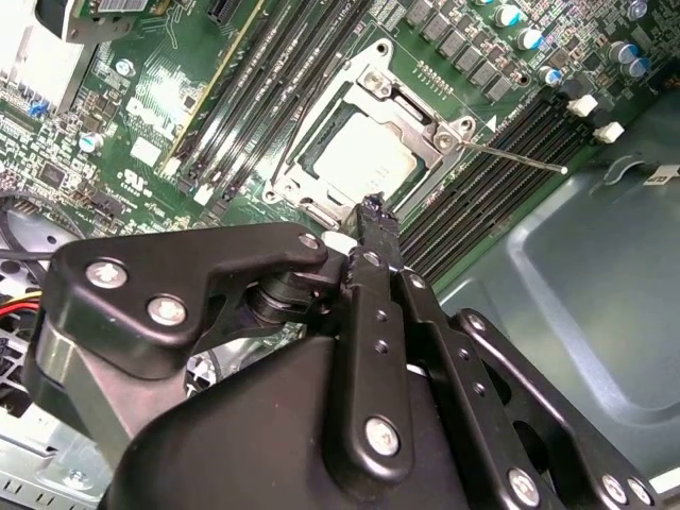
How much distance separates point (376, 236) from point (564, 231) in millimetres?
122

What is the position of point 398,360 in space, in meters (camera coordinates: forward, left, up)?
(0.083, -0.012, -0.021)

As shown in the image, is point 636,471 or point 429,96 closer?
point 636,471

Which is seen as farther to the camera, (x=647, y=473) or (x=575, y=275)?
(x=575, y=275)

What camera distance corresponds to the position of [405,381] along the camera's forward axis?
7.8 centimetres

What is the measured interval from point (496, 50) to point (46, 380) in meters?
0.208

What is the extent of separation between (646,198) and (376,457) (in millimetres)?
185

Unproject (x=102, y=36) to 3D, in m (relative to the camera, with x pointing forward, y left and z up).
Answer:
(0.158, 0.090, 0.082)

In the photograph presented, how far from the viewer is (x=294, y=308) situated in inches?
4.41

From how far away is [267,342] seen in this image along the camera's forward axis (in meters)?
0.305

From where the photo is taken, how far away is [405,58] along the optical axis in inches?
7.74

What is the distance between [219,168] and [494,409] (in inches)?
7.29

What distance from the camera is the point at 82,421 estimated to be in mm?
74

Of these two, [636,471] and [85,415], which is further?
[636,471]

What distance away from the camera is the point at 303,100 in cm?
20.6

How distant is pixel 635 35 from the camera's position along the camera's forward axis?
18.9cm

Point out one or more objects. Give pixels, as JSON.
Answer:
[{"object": "free locking lever", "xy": [521, 157]}]

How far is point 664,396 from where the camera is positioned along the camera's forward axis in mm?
132
